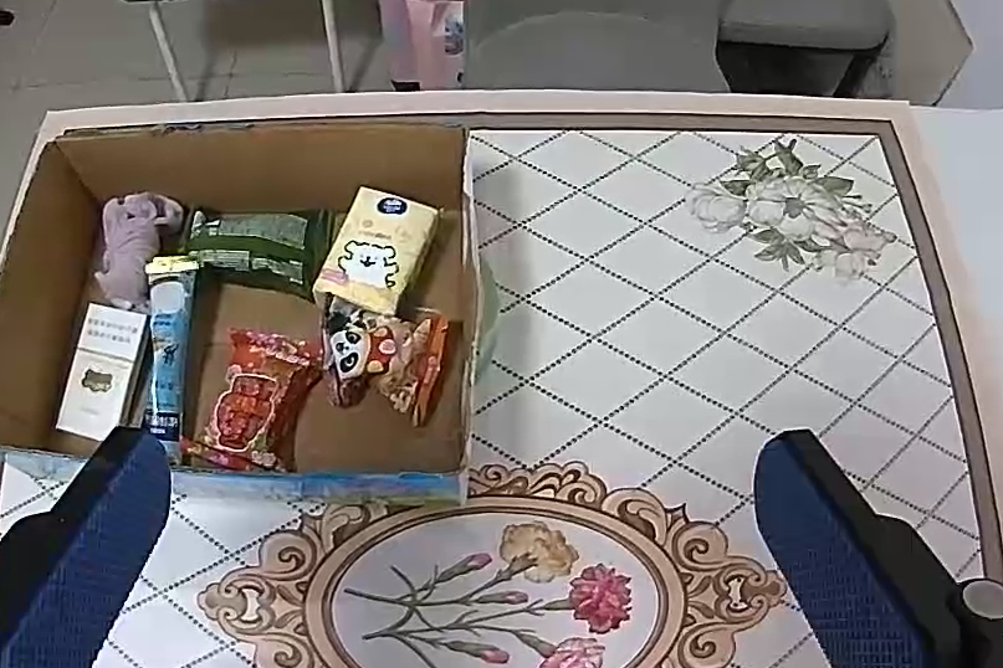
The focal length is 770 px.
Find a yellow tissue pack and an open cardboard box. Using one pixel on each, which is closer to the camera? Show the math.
Yellow tissue pack: pixel (379, 251), depth ~ 56.8 cm
Open cardboard box: pixel (19, 301), depth ~ 51.2 cm
Depths: 51.2 < 56.8
Answer: open cardboard box
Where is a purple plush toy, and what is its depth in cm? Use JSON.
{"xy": [131, 235], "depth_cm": 57.9}
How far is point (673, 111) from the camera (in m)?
0.707
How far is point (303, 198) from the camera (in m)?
0.630
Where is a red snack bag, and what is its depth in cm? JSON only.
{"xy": [251, 402], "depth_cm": 52.9}
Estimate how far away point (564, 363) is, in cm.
58.1
